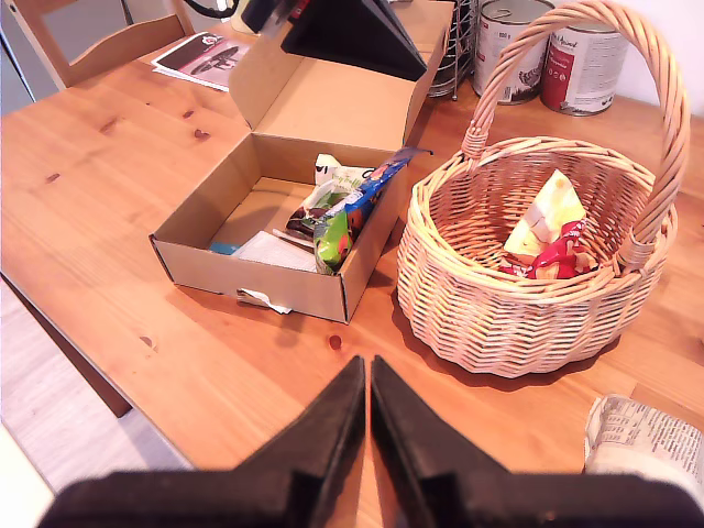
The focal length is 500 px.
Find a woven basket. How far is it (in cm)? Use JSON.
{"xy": [487, 319], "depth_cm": 35.3}
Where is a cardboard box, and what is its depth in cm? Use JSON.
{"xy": [306, 107], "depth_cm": 61.8}
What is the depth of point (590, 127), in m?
0.675
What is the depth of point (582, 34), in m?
0.627
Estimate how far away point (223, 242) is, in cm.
55.6
